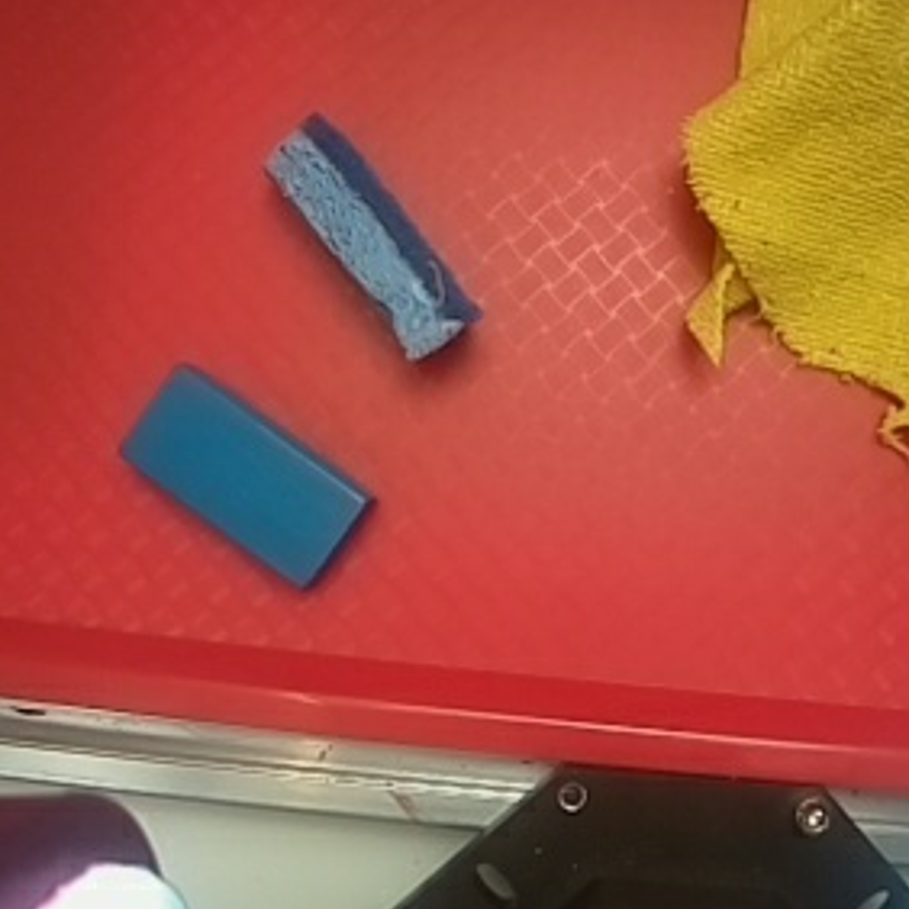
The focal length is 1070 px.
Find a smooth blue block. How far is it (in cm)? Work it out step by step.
Pixel: (195, 443)
Edges: (148, 406), (339, 544)
Apparent span = sqrt((339 - 148)^2 + (544 - 406)^2) = 236 px
Physical span: about 5.9 cm
Depth = focal length * physical span / apparent span = 1070 * 5.9 / 236 = 26.8 cm
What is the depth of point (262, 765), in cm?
27.6
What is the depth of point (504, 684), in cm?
26.8
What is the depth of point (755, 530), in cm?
27.3
